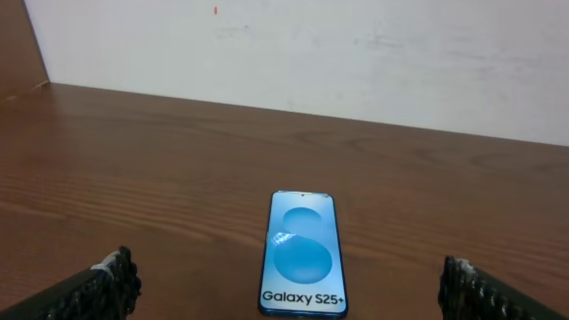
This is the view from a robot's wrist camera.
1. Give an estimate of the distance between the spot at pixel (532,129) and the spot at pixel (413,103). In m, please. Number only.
0.229
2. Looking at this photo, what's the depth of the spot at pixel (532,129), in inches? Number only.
22.9
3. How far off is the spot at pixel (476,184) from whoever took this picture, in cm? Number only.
45.3
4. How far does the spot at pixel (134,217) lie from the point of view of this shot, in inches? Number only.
13.7
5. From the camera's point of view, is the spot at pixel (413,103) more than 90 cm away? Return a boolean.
false
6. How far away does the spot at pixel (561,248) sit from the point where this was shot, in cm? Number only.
35.0
